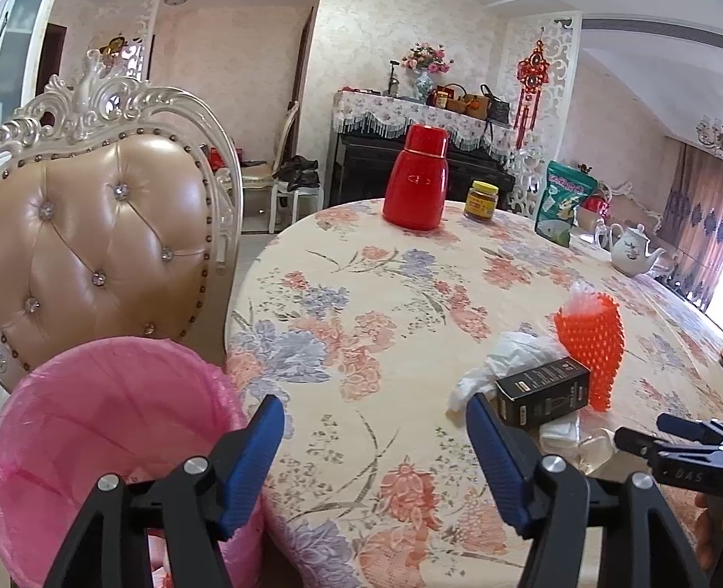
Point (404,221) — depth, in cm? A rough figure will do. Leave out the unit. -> 71
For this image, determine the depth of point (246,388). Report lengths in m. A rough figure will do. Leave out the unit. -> 0.27
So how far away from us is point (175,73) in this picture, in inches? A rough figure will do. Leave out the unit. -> 107
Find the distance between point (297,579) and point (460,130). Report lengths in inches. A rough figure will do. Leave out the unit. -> 113
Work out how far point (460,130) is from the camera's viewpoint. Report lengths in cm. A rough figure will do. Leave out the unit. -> 241
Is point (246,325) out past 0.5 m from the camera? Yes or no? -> No
